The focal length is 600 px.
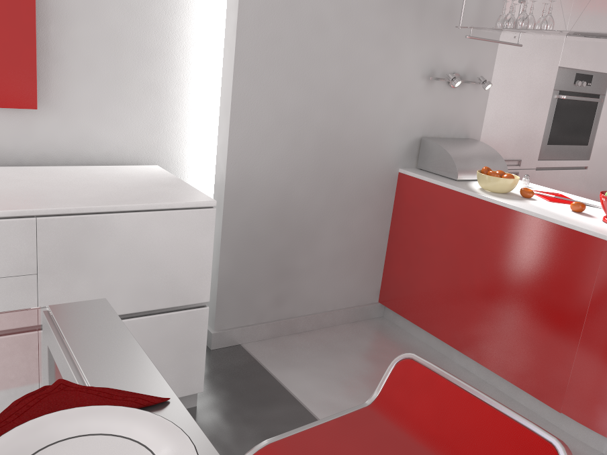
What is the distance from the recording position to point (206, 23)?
2630 millimetres

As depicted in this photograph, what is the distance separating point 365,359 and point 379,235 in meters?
0.71

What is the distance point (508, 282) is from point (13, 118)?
2.20 m

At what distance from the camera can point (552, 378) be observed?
99.5 inches

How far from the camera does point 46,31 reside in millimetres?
2297

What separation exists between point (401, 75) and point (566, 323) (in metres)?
1.44

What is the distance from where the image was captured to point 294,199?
9.56ft

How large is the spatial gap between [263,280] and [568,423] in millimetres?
1504

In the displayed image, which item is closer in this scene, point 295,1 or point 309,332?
point 295,1

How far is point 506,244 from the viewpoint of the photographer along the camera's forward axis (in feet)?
8.80

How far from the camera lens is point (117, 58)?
97.2 inches

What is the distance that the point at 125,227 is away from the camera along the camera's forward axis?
6.51 ft

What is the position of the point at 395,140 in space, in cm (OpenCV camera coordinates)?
(49, -46, 316)

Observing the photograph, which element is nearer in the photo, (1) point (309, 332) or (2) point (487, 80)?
(1) point (309, 332)

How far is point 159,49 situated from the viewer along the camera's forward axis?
2552 millimetres

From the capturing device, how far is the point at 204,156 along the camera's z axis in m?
2.81

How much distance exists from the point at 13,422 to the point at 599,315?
2250mm

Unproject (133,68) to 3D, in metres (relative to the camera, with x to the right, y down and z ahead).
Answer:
(-0.72, -0.67, 2.52)

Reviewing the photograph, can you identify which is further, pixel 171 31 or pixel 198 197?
pixel 171 31

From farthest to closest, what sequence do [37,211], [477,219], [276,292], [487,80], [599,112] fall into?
[599,112] → [487,80] → [276,292] → [477,219] → [37,211]

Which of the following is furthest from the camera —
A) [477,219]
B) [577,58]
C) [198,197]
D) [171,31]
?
[577,58]

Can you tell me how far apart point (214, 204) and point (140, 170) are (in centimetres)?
52

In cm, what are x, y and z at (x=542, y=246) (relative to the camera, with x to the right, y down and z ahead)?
(102, 8, 253)
